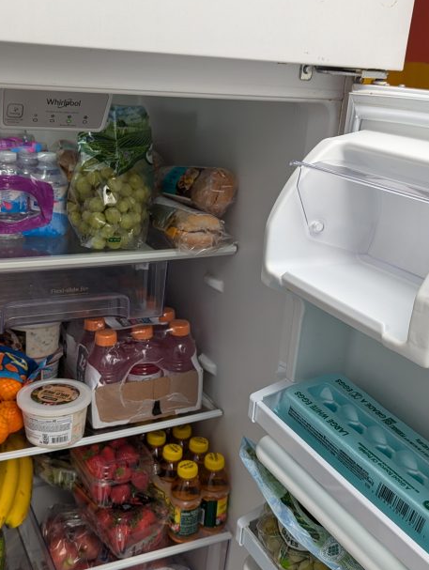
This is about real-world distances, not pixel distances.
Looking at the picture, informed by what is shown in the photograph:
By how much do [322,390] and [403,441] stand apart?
0.19 meters

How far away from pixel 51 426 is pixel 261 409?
48cm

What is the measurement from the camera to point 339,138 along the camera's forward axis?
0.94m

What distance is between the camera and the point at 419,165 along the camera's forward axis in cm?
81

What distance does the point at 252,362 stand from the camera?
137 cm

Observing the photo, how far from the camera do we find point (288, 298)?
46.7 inches

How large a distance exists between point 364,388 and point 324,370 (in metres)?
0.08

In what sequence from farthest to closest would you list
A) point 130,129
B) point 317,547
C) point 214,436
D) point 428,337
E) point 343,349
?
point 214,436, point 130,129, point 343,349, point 317,547, point 428,337

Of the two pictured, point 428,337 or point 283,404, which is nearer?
point 428,337

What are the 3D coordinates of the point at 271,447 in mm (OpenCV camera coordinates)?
(92, 263, 1027)

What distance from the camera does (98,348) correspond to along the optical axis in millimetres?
1417

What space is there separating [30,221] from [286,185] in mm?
586

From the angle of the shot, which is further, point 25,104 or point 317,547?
point 25,104

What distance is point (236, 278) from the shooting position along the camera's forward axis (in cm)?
142

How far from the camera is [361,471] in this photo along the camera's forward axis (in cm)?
87

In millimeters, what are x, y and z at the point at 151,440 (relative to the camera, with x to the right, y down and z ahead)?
(-155, 384, 1558)

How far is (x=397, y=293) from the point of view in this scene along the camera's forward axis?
0.89 meters

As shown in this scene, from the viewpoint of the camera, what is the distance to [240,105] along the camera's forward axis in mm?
1329

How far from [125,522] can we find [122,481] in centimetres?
10

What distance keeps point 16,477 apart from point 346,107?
1.09 meters

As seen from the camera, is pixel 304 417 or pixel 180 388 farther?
pixel 180 388

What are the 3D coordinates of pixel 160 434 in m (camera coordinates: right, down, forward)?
(-0.13, 0.37, 1.58)

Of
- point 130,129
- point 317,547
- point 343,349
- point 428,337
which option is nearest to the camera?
point 428,337
